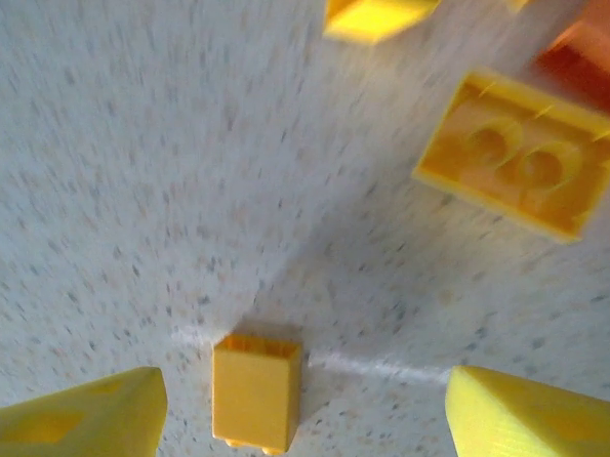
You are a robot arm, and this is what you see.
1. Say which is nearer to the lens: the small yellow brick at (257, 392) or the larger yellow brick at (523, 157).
larger yellow brick
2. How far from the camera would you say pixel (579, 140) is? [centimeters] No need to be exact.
11
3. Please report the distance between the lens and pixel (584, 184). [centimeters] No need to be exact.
11
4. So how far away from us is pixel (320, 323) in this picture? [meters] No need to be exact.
0.16
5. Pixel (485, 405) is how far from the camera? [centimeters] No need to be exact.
7
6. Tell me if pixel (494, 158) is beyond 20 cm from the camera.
no
